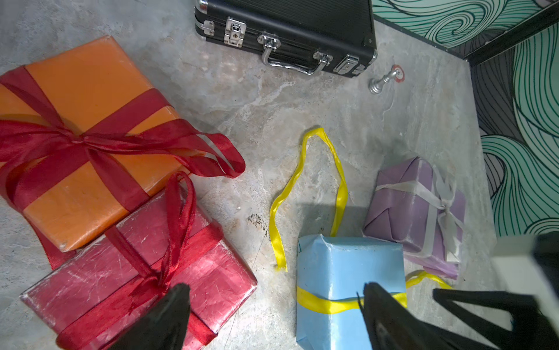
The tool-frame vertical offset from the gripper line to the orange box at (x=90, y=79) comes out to 0.08 metres up.
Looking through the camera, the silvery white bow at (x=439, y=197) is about 0.32 metres away.
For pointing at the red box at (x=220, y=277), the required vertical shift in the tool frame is down.
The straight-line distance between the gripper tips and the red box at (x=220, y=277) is 0.12 metres.
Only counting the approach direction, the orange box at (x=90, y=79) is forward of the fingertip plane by 0.13 metres.
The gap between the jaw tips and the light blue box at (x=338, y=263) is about 0.16 metres.
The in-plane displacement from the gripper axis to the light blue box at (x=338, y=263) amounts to 0.08 metres right and 0.10 metres down.
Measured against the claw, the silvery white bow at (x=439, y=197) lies right.
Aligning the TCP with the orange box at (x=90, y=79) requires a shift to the left.
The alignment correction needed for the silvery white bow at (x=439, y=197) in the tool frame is 0.27 metres right and 0.08 metres down.
